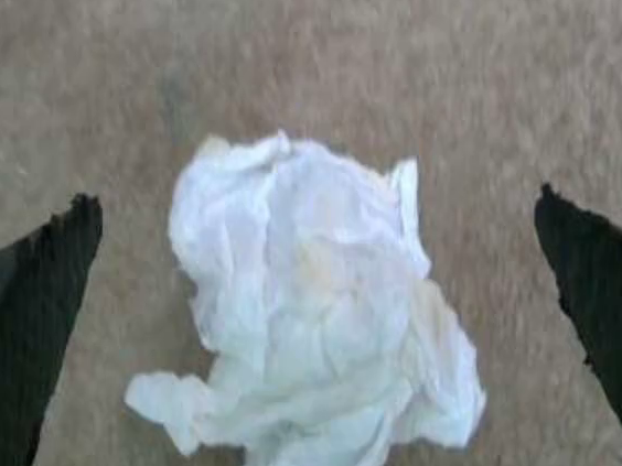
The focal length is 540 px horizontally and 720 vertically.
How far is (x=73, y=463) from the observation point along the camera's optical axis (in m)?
0.177

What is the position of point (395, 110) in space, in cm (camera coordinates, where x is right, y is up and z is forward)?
(3.3, 3.6, 21.4)

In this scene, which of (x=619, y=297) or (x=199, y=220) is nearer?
(x=619, y=297)

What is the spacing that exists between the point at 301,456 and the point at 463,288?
7.2 cm

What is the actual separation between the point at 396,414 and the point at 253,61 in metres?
0.125

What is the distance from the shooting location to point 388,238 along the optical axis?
0.183 meters

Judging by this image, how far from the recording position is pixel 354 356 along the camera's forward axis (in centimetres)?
16.7

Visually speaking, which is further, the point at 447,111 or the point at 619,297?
the point at 447,111

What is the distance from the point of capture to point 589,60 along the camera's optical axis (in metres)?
0.217

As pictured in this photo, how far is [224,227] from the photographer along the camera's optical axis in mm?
183

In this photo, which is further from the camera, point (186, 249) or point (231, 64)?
point (231, 64)

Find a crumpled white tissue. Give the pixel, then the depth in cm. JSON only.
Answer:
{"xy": [312, 316], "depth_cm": 17.2}

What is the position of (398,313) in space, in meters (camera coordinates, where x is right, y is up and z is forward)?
(0.027, -0.019, 0.171)

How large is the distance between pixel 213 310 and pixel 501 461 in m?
0.097

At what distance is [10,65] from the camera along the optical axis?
0.765 feet

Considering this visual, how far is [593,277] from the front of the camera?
0.355 ft

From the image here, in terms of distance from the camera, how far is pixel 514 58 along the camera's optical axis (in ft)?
0.718

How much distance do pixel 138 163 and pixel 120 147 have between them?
11mm
